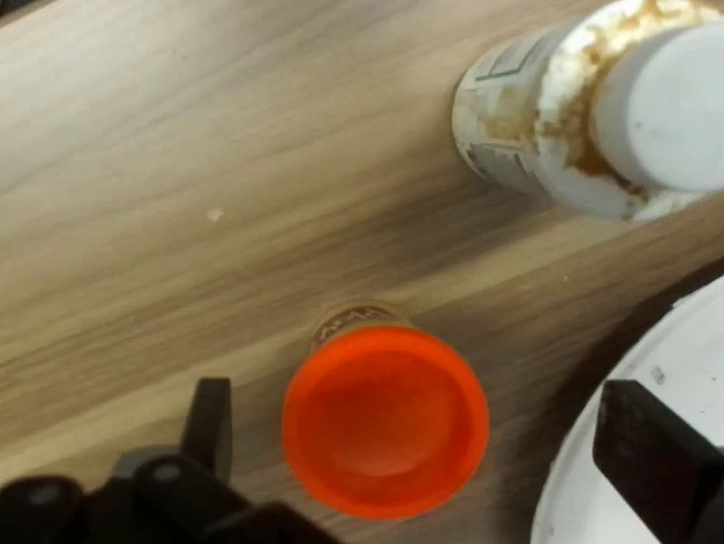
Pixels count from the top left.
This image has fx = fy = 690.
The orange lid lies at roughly 17.1 centimeters from the camera.
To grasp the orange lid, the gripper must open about 5.0 centimeters.
